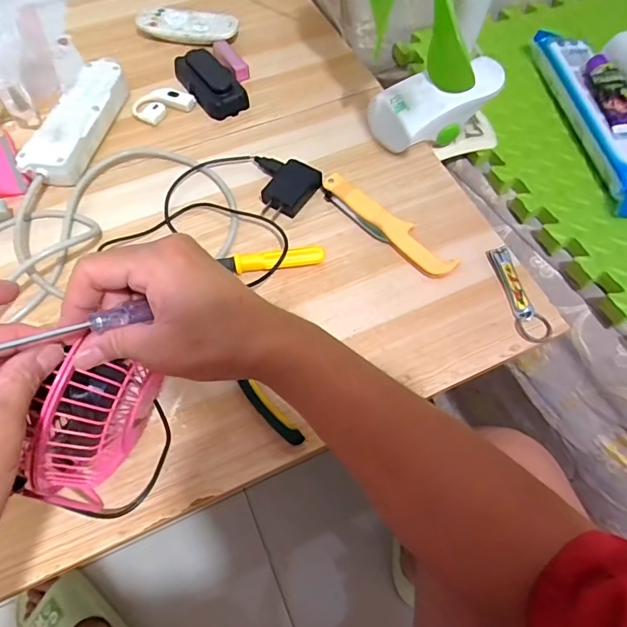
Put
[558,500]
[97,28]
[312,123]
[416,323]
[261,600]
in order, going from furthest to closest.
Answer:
[261,600], [97,28], [312,123], [416,323], [558,500]

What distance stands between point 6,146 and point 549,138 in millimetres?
619

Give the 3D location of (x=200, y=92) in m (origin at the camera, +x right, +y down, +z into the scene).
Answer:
(-0.132, -0.258, 0.535)

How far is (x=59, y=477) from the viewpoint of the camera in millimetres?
266

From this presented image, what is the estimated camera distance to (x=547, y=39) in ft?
2.025

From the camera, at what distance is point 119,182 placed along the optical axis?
19.30 inches

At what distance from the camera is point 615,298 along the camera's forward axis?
1.470ft

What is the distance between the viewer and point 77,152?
46.7 cm

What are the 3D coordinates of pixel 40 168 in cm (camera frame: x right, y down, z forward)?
(-27.2, -14.5, 45.8)

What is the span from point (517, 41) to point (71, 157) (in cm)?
61.5

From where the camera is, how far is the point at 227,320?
0.228 meters

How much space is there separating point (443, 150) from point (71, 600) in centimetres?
81.5

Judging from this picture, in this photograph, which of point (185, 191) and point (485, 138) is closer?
point (185, 191)

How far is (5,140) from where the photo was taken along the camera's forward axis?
0.514m

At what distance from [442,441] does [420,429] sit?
0.013m

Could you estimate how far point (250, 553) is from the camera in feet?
2.523

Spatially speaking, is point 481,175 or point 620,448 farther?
point 481,175

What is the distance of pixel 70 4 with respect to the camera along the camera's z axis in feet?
2.140

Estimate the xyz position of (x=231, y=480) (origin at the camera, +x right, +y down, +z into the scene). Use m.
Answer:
(-0.062, 0.126, 0.348)

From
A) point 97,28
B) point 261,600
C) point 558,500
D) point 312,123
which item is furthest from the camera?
point 261,600

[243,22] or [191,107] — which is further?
[243,22]

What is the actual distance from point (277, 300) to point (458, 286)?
168 millimetres

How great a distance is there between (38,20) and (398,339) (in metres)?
0.669
